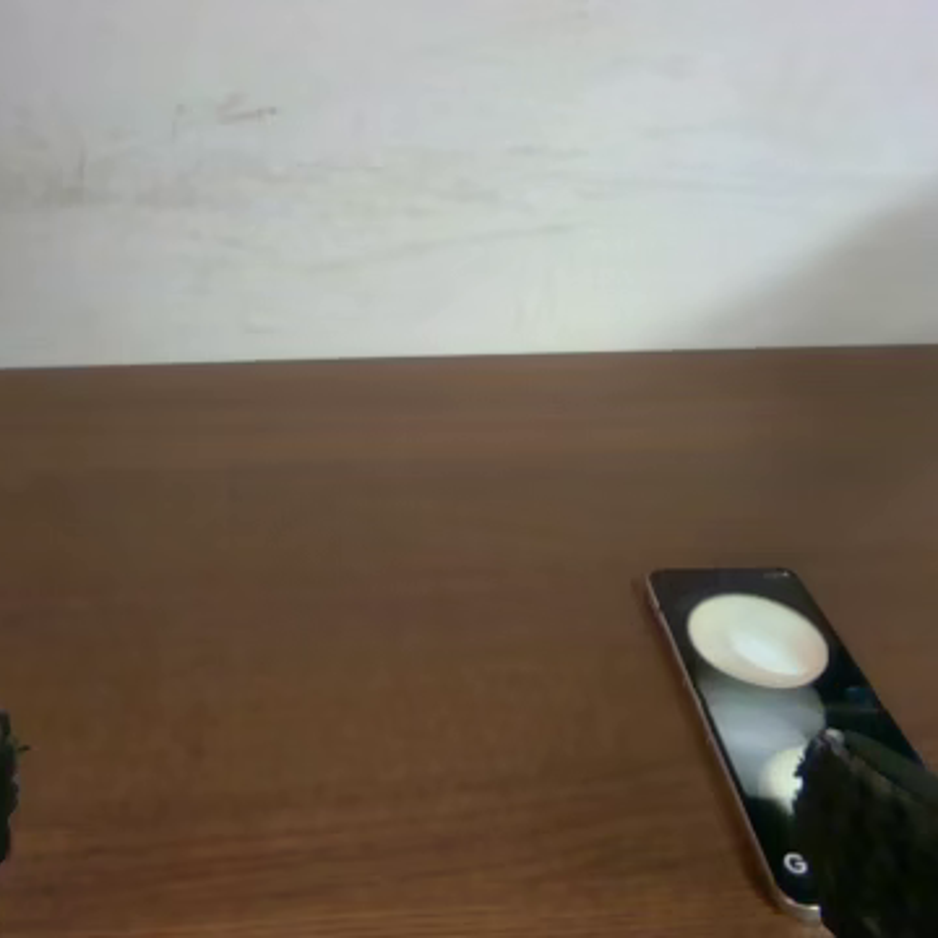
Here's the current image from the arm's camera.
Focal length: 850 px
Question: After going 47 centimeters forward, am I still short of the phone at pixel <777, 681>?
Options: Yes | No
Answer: No

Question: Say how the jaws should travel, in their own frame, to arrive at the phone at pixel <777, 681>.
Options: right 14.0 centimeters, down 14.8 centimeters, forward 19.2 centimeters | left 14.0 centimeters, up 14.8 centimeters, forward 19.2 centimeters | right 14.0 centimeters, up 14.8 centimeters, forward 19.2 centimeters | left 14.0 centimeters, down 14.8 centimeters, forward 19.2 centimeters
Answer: right 14.0 centimeters, down 14.8 centimeters, forward 19.2 centimeters

